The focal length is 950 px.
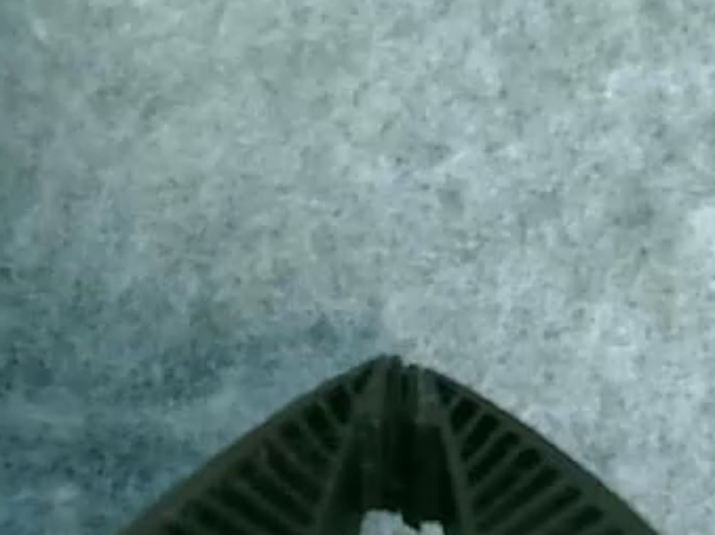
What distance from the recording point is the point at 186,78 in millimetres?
146

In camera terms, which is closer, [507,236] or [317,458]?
[317,458]

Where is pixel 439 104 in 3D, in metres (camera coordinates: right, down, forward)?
(0.012, -0.024, 0.140)

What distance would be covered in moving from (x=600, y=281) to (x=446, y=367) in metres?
0.03

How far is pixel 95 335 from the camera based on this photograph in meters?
0.14

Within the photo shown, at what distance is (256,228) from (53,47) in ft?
0.14

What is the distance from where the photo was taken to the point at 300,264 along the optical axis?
14.1cm

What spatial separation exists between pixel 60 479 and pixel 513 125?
3.25 inches

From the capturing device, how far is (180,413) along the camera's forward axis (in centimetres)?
14.2

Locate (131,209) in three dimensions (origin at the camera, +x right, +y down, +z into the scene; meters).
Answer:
(-0.033, -0.009, 0.145)

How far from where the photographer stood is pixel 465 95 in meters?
0.14

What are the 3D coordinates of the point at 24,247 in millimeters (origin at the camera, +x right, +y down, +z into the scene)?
(-49, -3, 147)

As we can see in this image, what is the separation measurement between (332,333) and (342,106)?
0.03 meters

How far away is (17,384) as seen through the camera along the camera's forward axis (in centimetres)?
14.6

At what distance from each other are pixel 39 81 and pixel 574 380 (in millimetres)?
91

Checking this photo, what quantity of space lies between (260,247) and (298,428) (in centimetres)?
3.8

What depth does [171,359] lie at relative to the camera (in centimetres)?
14.3

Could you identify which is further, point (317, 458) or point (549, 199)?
point (549, 199)

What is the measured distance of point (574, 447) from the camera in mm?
133

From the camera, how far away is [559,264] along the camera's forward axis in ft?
0.45

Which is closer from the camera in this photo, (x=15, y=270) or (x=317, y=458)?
(x=317, y=458)
